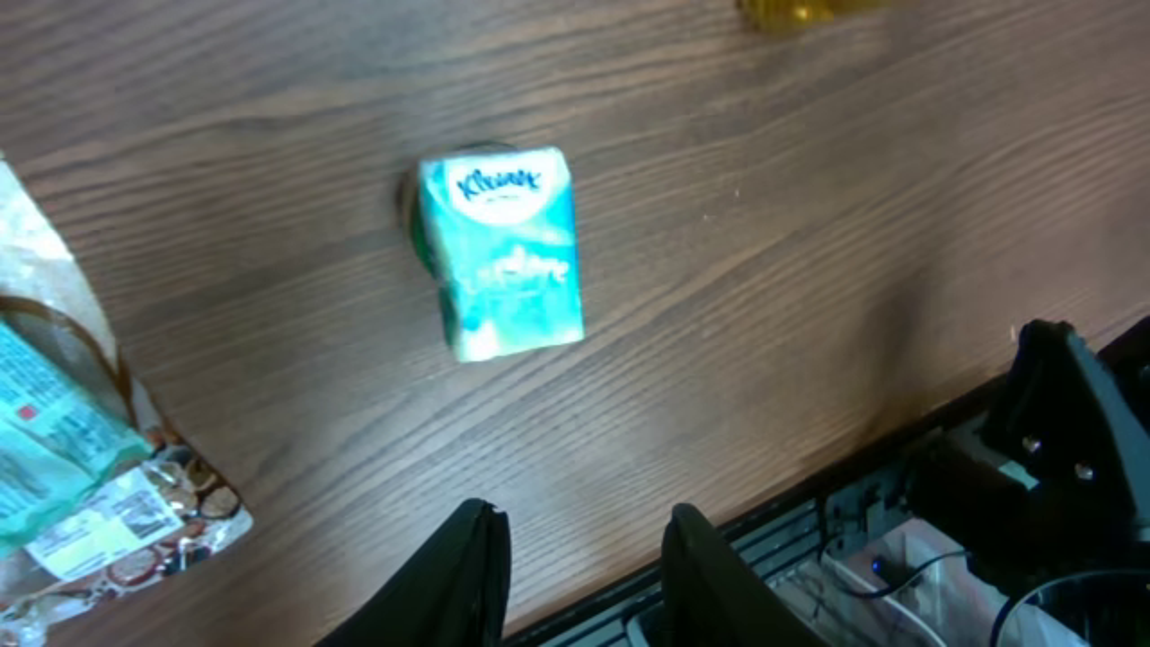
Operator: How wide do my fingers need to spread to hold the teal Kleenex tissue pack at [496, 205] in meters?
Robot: 0.054m
